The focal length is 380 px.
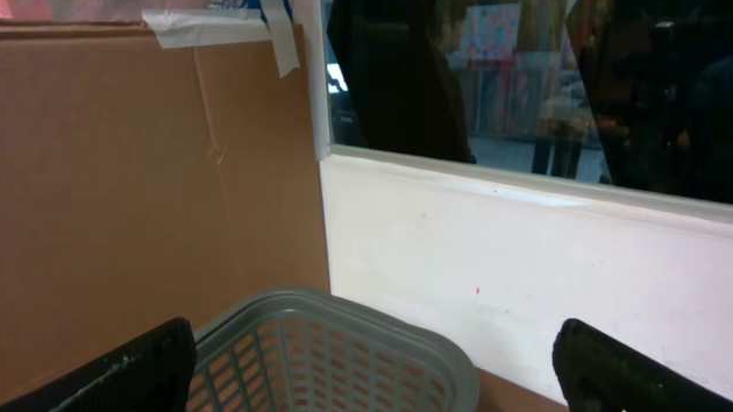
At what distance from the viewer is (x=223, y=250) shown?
2.059ft

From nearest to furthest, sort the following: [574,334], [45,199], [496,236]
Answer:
[574,334] → [45,199] → [496,236]

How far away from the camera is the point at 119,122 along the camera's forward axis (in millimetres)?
464

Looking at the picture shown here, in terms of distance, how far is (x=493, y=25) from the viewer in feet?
1.803

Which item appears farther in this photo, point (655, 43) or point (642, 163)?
point (642, 163)

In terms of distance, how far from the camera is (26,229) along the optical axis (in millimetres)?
411

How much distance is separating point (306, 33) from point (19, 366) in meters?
0.623

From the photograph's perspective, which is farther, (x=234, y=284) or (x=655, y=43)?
(x=234, y=284)

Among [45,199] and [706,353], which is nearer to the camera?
[45,199]

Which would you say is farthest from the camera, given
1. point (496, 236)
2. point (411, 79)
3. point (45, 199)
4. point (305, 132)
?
point (305, 132)

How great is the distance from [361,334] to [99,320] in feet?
1.128

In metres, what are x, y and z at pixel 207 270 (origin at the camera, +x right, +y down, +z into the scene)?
(-0.255, 0.104, 0.608)

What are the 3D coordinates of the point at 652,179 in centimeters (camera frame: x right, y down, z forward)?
(38.3, -3.5, 49.6)

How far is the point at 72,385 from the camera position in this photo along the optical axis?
6.5 centimetres

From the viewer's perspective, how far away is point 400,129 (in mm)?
702

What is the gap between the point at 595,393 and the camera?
0.258 feet

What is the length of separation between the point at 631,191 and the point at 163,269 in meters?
0.669

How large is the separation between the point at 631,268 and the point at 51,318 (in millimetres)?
736

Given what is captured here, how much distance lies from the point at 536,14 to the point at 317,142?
43.8cm

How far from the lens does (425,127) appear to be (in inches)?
26.41

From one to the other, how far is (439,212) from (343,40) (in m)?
0.369

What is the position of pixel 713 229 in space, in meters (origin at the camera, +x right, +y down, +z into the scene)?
(0.416, 0.029, 0.441)

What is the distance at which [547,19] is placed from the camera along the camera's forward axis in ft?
1.664
